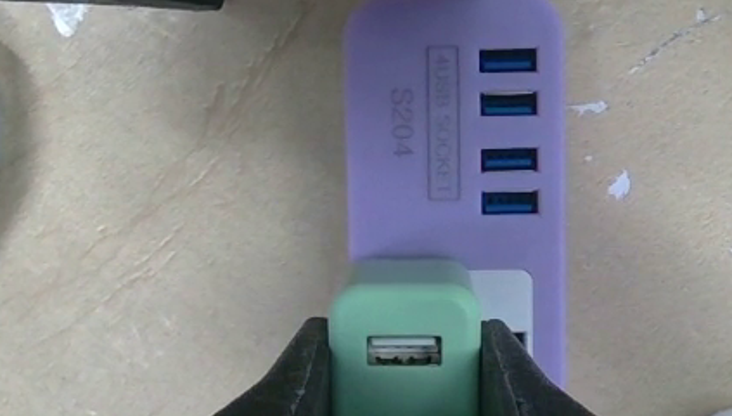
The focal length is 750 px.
Looking through the camera, the surface at x=592, y=39 is about 18.7 centimetres away.
Relative to the camera, the surface at x=701, y=196 sits at a depth of 18.7 centimetres.
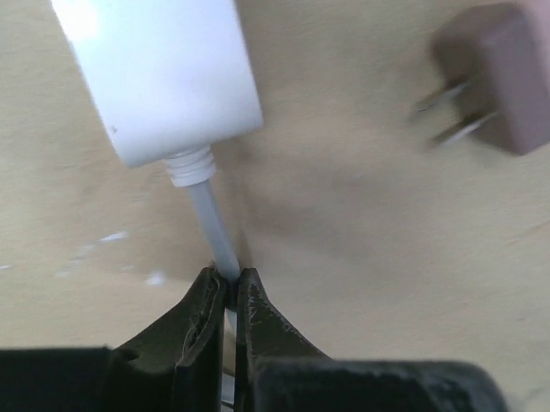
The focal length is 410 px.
Looking through the camera, the surface at x=54, y=227 is about 13.5 centimetres away.
Relative to the camera, the surface at x=307, y=7 sits at a depth of 11.9 centimetres.
